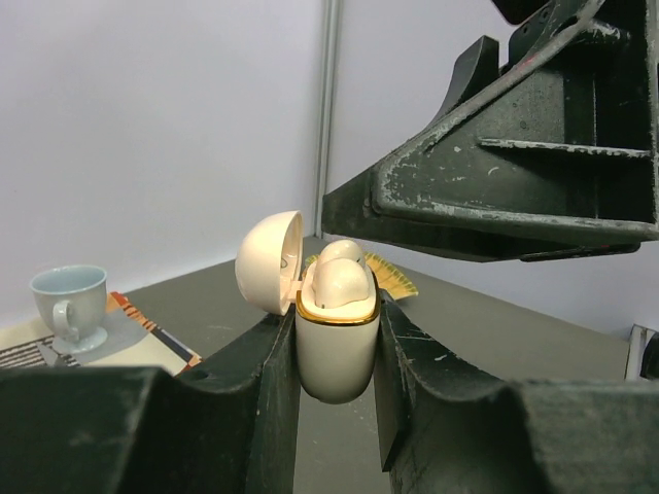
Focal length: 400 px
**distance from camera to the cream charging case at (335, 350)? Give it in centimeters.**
10.0 cm.

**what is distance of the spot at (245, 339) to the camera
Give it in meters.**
0.098 m.

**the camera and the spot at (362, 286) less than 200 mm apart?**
Yes.

